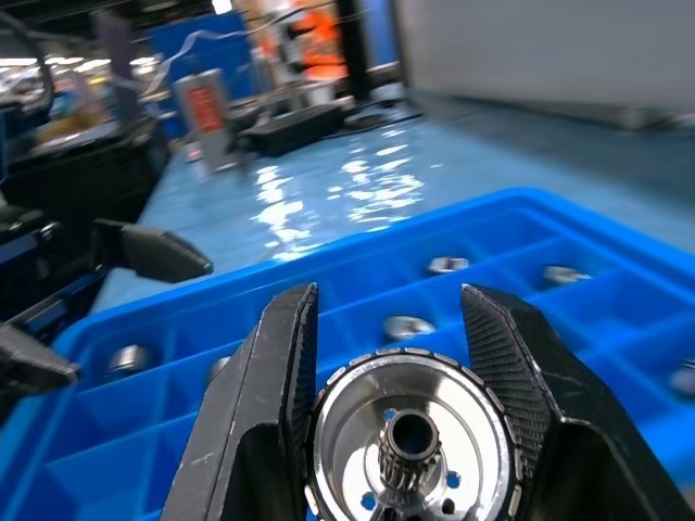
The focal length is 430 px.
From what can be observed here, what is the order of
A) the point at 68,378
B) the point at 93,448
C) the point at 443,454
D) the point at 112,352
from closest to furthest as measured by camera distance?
the point at 443,454 → the point at 68,378 → the point at 93,448 → the point at 112,352

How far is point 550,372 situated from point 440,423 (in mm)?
20

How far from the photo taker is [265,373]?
6.7 centimetres

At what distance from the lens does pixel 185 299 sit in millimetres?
284

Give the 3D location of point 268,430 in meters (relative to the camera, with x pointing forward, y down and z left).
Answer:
(0.060, 0.023, 0.011)

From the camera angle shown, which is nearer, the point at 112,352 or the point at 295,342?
the point at 295,342

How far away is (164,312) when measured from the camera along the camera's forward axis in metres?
0.284

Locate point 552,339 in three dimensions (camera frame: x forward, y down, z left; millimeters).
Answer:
(73, 13, -35)

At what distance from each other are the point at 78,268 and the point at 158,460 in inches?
4.02

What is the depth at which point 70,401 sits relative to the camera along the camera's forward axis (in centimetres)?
23.6

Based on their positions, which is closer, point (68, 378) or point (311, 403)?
point (311, 403)

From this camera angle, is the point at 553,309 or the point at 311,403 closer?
the point at 311,403

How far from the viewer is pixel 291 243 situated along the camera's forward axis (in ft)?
1.520

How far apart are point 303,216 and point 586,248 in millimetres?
333

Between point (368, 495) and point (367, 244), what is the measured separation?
0.785 ft

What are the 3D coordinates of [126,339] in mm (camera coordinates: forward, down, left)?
(283, 51, 145)

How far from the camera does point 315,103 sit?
1038mm

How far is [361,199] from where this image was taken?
0.534 metres

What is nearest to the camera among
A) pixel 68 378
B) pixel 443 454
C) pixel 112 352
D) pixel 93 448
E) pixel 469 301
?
pixel 443 454

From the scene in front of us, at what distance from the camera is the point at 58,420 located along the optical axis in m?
0.224

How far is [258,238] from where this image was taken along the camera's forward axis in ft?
1.628

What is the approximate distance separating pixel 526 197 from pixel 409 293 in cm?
12.0

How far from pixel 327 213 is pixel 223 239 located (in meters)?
0.131
